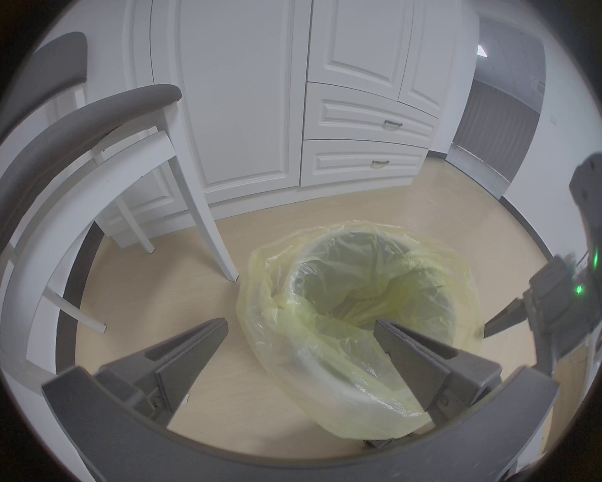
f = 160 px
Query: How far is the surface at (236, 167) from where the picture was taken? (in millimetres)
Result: 472 millimetres.
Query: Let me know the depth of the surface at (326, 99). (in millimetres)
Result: I'd say 400 millimetres.
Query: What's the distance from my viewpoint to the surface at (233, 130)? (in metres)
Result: I'd say 0.383 metres.
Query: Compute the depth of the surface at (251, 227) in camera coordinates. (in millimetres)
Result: Somewhere near 578 millimetres.
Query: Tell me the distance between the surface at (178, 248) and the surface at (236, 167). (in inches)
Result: Roughly 13.7 inches.
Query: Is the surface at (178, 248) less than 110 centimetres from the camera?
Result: Yep
